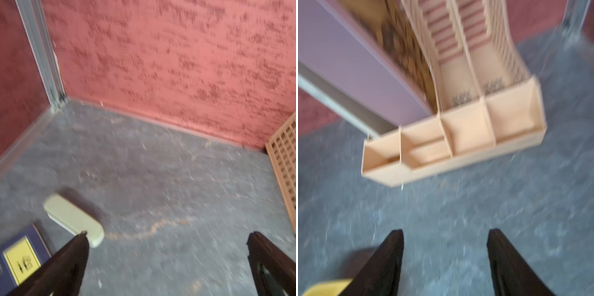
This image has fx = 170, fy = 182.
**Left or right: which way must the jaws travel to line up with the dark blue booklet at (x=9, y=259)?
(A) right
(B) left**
B

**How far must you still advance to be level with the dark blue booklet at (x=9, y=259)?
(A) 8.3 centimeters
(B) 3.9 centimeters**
A

